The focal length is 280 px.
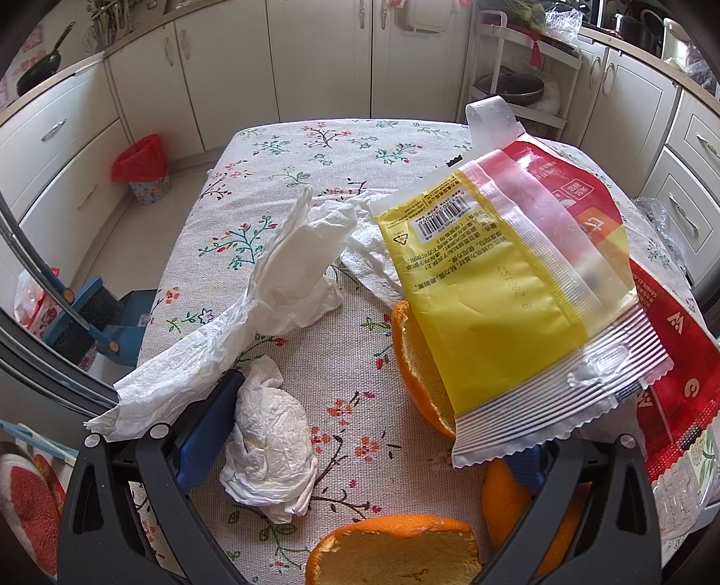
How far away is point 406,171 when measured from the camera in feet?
0.694

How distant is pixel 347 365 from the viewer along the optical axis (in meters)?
0.121

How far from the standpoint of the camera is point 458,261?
9.2 cm

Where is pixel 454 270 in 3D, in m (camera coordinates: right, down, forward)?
(0.032, -0.008, 0.092)

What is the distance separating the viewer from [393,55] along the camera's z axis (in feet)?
2.483

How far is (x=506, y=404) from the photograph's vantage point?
0.067m

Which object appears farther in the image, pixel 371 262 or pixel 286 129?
pixel 286 129

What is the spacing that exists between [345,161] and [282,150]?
2.55 inches

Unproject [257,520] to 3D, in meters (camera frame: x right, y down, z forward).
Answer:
(-0.040, 0.090, 0.078)

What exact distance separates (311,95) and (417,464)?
1.172 metres

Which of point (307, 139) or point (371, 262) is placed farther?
point (307, 139)

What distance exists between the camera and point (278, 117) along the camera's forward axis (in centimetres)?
94.9

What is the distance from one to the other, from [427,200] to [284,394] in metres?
0.099

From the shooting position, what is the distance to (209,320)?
0.428 ft

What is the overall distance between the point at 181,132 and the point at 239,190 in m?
1.166

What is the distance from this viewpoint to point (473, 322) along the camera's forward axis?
0.263 ft

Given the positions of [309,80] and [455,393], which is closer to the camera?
[455,393]

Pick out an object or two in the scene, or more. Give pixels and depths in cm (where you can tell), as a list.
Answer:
- wire cart (498, 59)
- red-lined waste bin (141, 169): 77.8 cm
- yellow-and-red wrapper (497, 289): 8.0 cm
- floral tablecloth (288, 148): 23.1 cm
- long tissue (288, 271): 11.7 cm
- crumpled white tissue (270, 453): 8.5 cm
